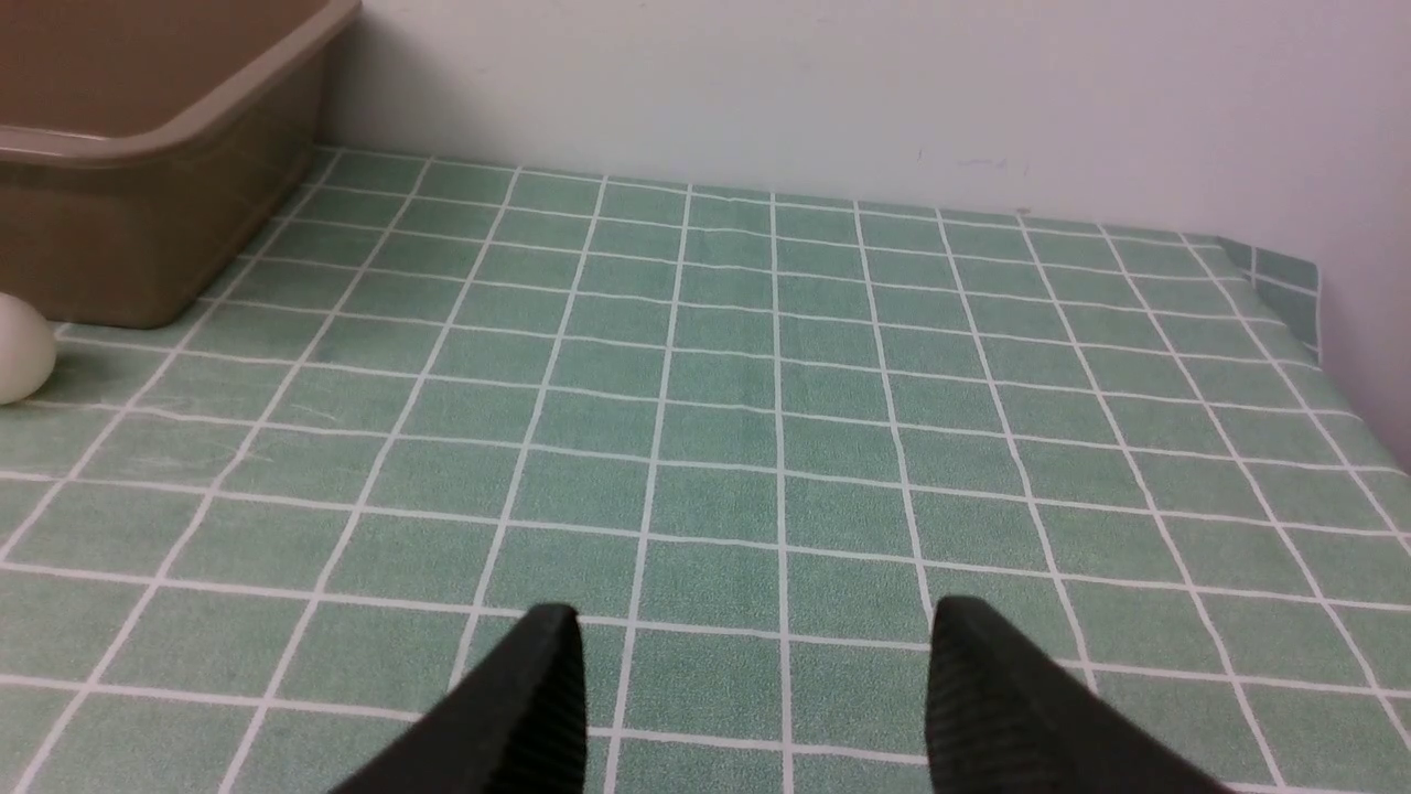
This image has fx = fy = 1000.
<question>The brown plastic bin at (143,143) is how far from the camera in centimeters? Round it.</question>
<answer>approx. 34 cm</answer>
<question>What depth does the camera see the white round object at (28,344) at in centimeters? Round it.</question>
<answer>approx. 35 cm</answer>
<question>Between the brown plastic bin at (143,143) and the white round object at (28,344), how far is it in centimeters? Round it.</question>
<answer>approx. 8 cm</answer>
